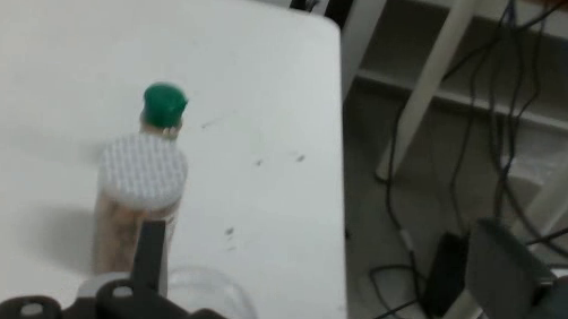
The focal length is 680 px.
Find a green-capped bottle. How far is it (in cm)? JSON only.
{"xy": [164, 106], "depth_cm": 57.4}
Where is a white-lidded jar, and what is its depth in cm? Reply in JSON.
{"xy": [138, 199], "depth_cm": 47.9}
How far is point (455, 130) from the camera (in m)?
1.719
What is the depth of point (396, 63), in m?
1.497
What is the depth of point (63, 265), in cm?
56.6
